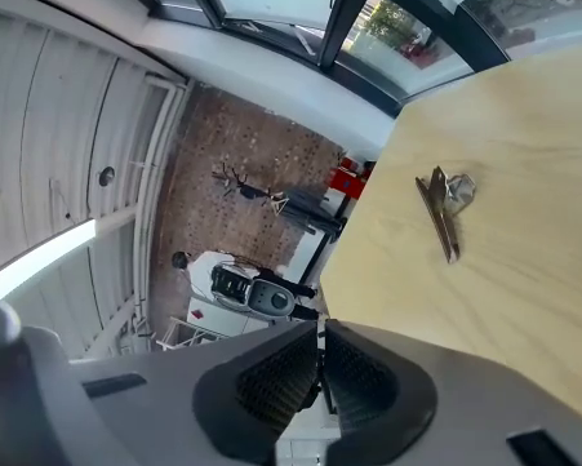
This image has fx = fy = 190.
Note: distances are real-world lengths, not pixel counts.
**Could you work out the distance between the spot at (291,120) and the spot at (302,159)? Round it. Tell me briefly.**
About 2 feet, straight-line.

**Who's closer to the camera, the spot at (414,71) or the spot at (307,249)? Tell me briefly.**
The spot at (414,71), by the look of it.

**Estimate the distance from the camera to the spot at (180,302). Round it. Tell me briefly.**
Close to 12 feet.

